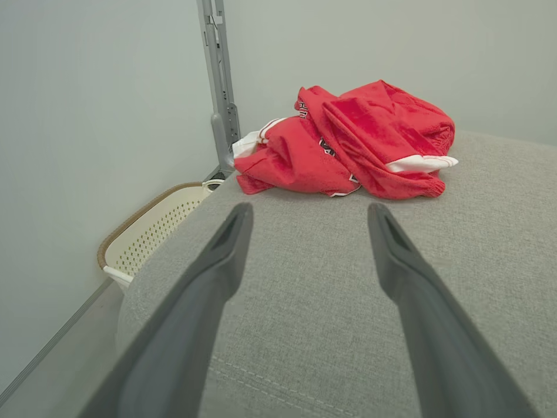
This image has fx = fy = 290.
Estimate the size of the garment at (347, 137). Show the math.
True size ~ 28.0 cm
Opposite edges: (247, 134), (452, 142)
Size in the image = sqrt((452 - 247)**2 + (142 - 134)**2) = 205 px
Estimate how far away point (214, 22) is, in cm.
79.5
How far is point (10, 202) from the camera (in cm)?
37.6
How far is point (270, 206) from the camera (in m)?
0.322
